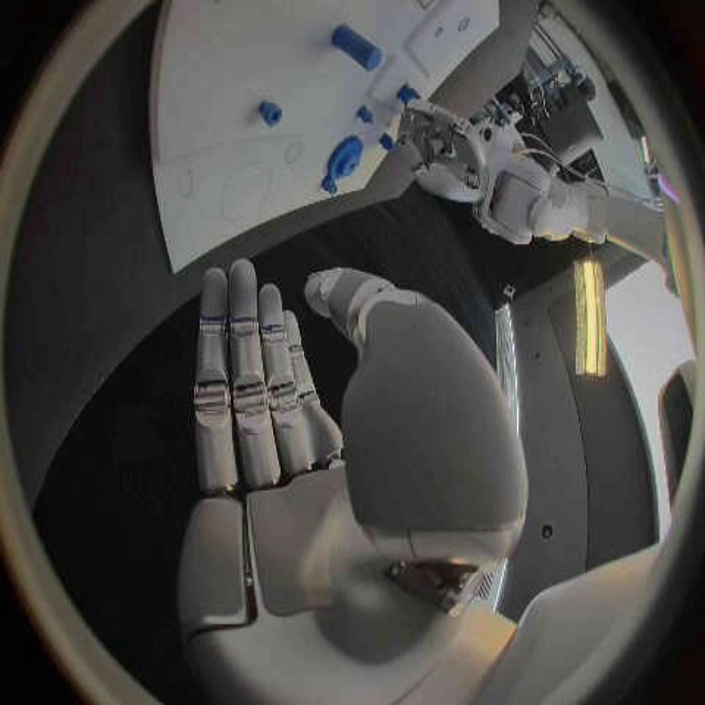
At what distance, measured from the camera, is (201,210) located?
13.2 cm

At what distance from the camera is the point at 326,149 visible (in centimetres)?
19.9

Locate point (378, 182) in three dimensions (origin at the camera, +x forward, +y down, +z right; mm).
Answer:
(436, -349, 80)

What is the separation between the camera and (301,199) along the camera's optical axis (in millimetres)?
255

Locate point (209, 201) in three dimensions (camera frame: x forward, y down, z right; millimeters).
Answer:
(132, -108, -123)

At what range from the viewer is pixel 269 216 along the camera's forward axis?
227 millimetres

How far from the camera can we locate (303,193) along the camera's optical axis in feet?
0.80

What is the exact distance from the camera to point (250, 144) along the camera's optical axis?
12.1cm

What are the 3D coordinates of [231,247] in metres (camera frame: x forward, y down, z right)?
(0.219, -0.109, -0.151)

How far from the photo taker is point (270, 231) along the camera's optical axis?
269 mm

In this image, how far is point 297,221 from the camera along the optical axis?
309 millimetres

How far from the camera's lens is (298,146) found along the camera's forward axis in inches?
6.48
